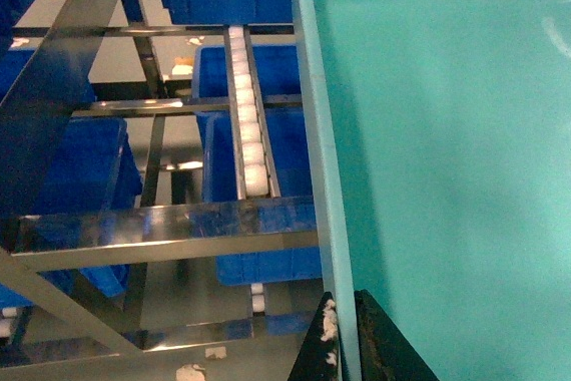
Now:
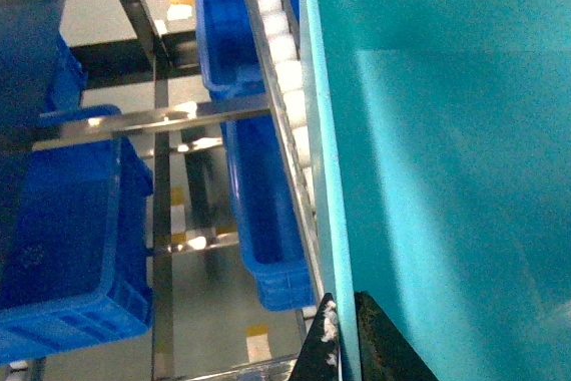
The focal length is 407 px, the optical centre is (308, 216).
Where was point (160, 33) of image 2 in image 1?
[164, 79]
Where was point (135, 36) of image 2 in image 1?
[145, 80]
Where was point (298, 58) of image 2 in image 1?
[249, 75]
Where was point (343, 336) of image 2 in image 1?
on the gripper
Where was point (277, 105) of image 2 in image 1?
[232, 96]
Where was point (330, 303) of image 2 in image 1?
on the gripper
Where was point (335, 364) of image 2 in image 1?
on the gripper
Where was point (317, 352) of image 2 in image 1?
on the gripper
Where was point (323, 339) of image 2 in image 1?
on the gripper
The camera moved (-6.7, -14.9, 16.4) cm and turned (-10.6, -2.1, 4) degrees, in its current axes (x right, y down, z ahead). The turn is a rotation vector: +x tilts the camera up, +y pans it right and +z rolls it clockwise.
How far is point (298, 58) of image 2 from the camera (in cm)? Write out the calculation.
Match in image 1: (249, 75)
Lens distortion: small
Corrected for the turn = (249, 75) rotated by (10.6, 2.1, -4) degrees = (247, -11)
Parallax in y = -11 - 58 = -69 px
Pixels from centre = -11 - 216 = -227 px
Depth = (focal length * move down - pixels from centre * move ahead) / parallax = (407 * (-14.9) - (-227) * 16.4) / (-69) = (-6064.3 - (-3722.8)) / (-69) = -2341.5 / (-69) = 33.9 cm
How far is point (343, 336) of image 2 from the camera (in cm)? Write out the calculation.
Match in image 1: it moves with the camera, so can't triangulate
Depth ~ 8.3 cm
